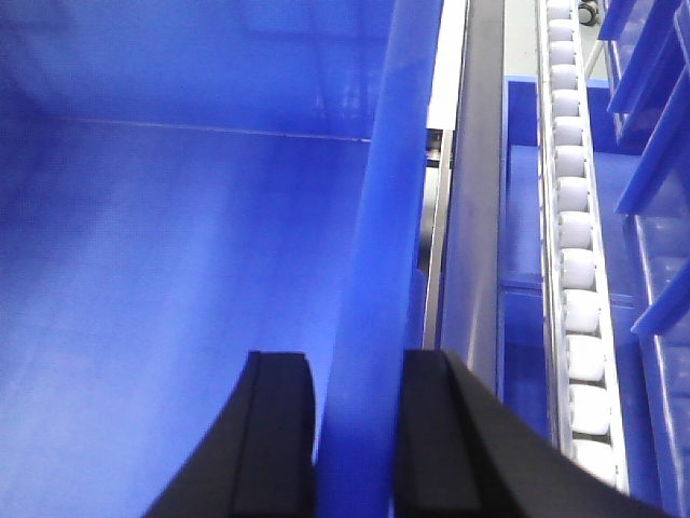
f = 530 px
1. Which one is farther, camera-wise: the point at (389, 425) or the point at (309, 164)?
The point at (309, 164).
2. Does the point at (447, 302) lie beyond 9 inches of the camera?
Yes.
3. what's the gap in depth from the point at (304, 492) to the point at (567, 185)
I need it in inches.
Roughly 14.5 inches.
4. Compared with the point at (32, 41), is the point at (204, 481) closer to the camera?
Yes.
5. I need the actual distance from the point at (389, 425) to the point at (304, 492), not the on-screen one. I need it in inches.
Roughly 1.1 inches.
